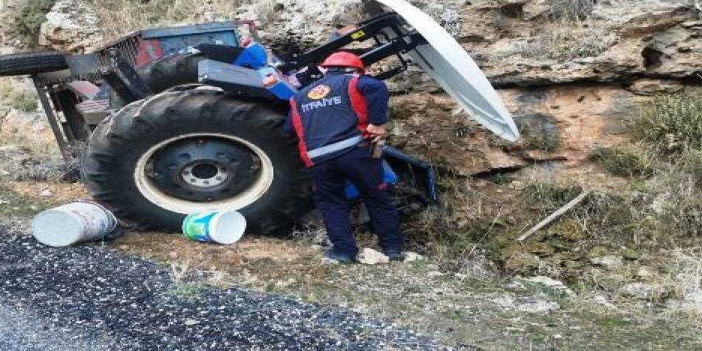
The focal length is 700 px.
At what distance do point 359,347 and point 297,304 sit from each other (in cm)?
57

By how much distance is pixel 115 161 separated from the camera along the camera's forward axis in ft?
15.2

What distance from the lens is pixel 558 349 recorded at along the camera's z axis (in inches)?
128

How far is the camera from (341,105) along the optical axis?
14.2 feet

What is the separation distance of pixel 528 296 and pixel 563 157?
1.88 meters

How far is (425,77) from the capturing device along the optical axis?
5943 mm

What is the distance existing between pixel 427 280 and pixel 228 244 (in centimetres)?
135

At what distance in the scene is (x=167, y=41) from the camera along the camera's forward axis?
557cm

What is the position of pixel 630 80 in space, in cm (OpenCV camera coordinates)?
(216, -74, 550)

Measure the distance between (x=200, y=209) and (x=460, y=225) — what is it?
1895 millimetres

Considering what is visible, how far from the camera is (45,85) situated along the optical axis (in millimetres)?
5921

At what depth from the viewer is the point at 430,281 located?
413cm

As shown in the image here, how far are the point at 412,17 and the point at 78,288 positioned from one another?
8.69ft

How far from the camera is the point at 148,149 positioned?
465cm

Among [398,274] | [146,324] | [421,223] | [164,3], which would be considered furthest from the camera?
[164,3]

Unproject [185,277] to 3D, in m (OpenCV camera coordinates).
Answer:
(-0.96, 0.59, 4.01)

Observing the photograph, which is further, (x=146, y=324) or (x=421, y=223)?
(x=421, y=223)

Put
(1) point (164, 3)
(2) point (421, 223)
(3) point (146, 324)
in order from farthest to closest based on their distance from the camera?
(1) point (164, 3) → (2) point (421, 223) → (3) point (146, 324)

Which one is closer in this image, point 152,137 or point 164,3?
point 152,137

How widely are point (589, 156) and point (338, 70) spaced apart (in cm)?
218

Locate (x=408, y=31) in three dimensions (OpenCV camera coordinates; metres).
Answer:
(0.42, -1.06, 5.14)

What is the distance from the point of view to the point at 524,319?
3.61 metres

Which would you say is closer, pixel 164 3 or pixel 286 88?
pixel 286 88
